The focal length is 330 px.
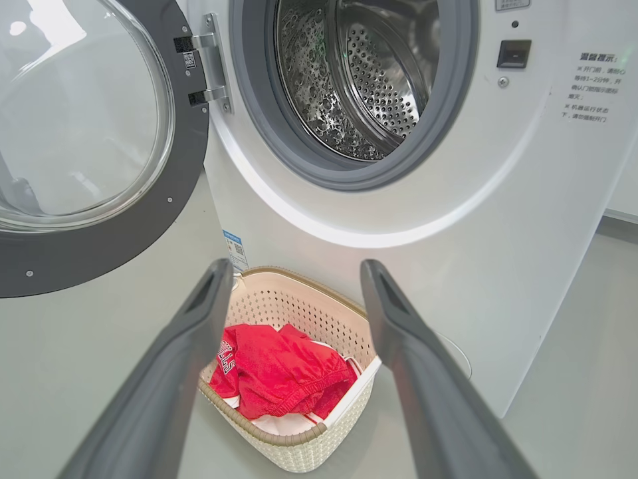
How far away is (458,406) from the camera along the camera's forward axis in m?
0.067

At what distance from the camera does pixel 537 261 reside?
0.335m

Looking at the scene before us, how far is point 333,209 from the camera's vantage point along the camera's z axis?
0.487 metres

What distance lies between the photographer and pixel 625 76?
0.800 feet

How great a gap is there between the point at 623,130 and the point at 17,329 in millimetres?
1054

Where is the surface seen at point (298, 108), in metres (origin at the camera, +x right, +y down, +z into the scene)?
(-0.031, -0.186, 0.480)

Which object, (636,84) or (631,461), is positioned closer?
(636,84)

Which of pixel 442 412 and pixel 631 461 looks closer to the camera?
pixel 442 412

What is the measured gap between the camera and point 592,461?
1.399 feet

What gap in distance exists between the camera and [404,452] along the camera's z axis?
445 mm

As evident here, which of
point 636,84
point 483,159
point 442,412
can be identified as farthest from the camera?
point 483,159

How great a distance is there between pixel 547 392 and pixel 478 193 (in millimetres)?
381

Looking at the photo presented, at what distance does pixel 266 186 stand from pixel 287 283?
6.62 inches

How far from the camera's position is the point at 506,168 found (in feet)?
1.047

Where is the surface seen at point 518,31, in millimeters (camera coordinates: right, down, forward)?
(157, -165, 283)

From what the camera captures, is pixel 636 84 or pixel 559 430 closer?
pixel 636 84

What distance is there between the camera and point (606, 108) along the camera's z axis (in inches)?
10.12

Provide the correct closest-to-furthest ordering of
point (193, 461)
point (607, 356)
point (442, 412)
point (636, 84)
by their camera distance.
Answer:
point (442, 412) < point (636, 84) < point (193, 461) < point (607, 356)

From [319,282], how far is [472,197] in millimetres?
274

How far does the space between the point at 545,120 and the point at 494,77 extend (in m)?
0.059

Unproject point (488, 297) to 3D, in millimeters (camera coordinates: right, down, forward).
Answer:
(190, 66, 385)

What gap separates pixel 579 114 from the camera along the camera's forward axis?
0.268 m

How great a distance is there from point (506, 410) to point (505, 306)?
0.196m
